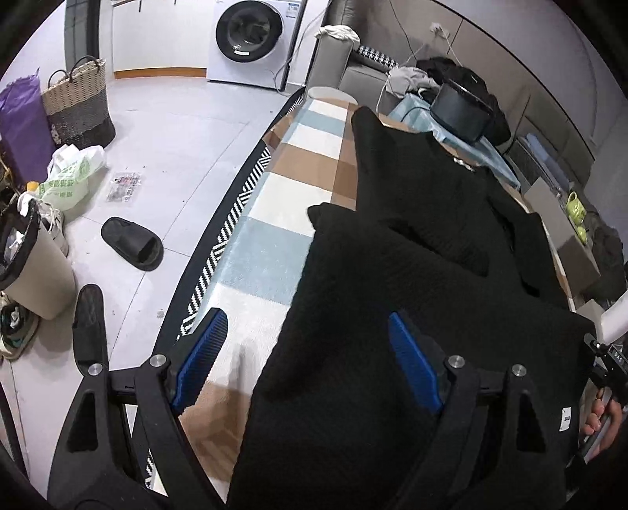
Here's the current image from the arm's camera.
Check whether the distance from the camera to the checked blanket at (274, 243) exceeds 20 inches.
Options: Yes | No
Answer: No
What is the direct line distance between the checked blanket at (274, 243) and the black slipper at (133, 243)?
Options: 17 inches | 28 inches | 11 inches | 7 inches
Answer: 28 inches
How distant is pixel (219, 394) from pixel (337, 365)?
Options: 3 inches | 6 inches | 10 inches
Answer: 3 inches
Say the depth of the black slipper at (133, 243).
Options: 66 inches | 41 inches | 26 inches
Answer: 26 inches
Camera distance of pixel (340, 79)?
Options: 184 inches | 122 inches | 53 inches | 81 inches
Answer: 53 inches
In the actual world, pixel (119, 166) is how far from pixel (340, 79)?
Options: 98 inches | 34 inches | 58 inches
Answer: 58 inches
Check whether the distance from the camera to pixel (229, 181) is below 20 inches.
Options: Yes | No
Answer: No
Can you tell me which is farther away, pixel (394, 269) or pixel (219, 394)?
Options: pixel (394, 269) | pixel (219, 394)
Answer: pixel (394, 269)
